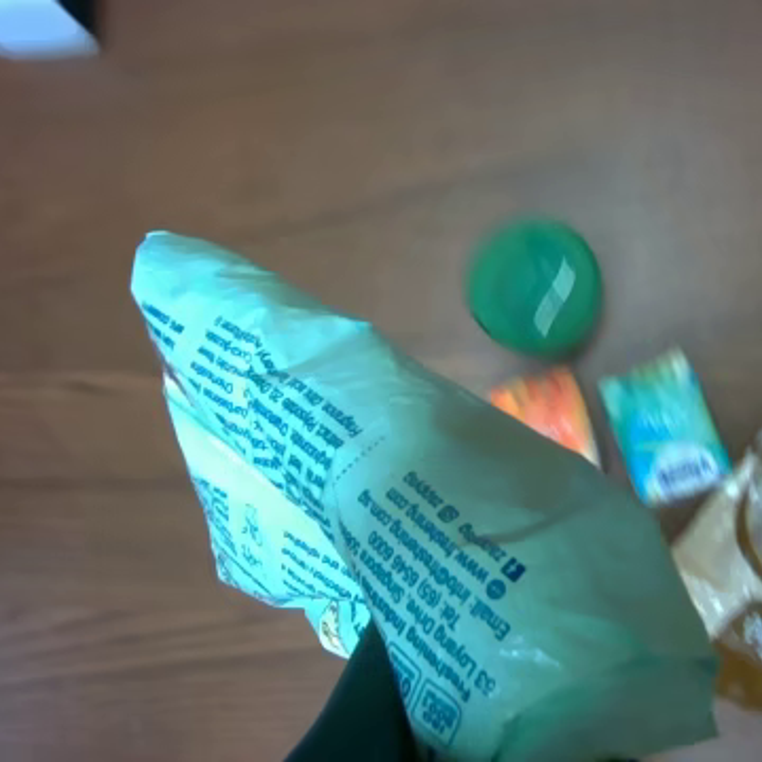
Query: Would pushing the green packet at (x=667, y=437) to the right, as seen from the camera, move it toward the green-lidded jar?
Result: No.
Query: Which side of the green packet at (x=667, y=437) is the midpoint between the green packet at (x=667, y=437) and the green-lidded jar, left or right?
Result: Left.
